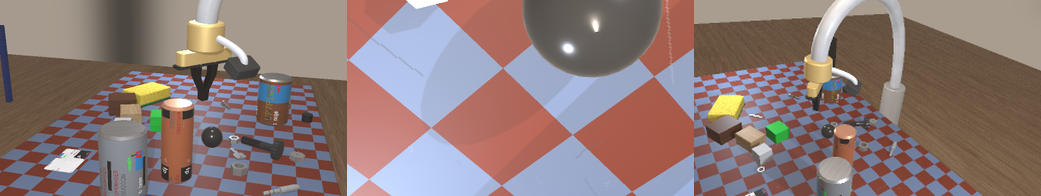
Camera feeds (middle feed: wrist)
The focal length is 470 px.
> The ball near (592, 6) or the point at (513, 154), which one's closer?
The ball near (592, 6).
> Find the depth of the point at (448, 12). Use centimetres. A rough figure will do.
17 centimetres.
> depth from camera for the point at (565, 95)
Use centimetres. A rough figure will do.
19 centimetres.
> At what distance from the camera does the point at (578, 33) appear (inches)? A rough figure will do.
5 inches.
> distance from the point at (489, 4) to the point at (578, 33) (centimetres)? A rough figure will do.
5 centimetres.
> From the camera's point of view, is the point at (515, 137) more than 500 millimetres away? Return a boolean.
False
